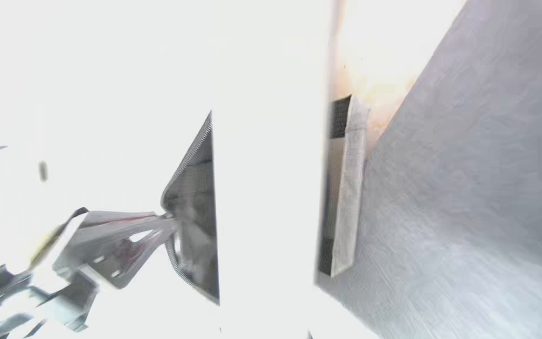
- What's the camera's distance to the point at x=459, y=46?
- I'd estimate 10.7 cm.
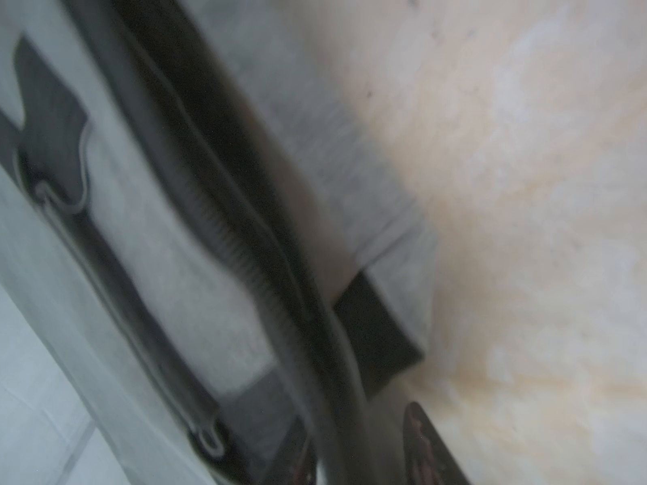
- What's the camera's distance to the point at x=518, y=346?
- I'd estimate 7.1 cm.
